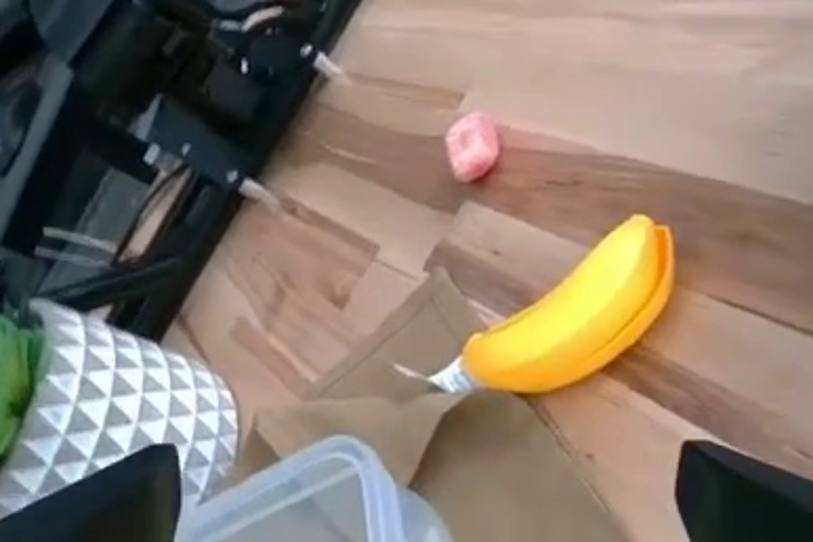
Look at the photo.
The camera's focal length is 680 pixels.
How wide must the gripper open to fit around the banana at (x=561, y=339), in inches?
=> 1.3
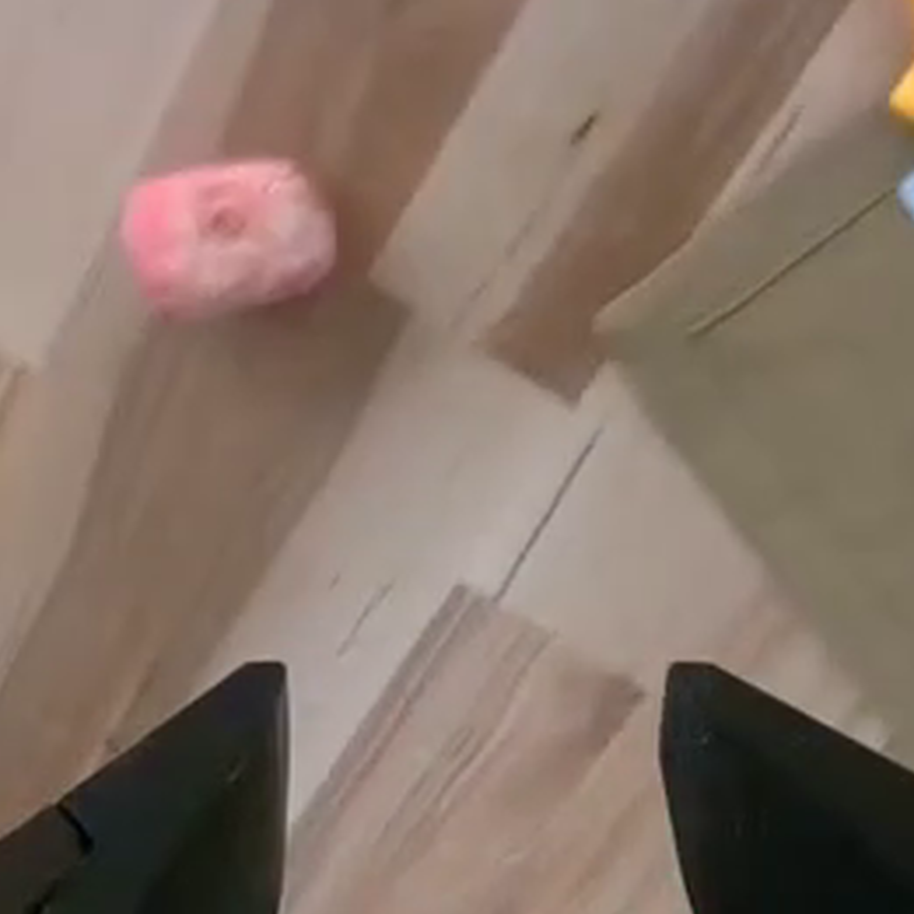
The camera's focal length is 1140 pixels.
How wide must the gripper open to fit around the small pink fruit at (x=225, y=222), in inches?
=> 0.9
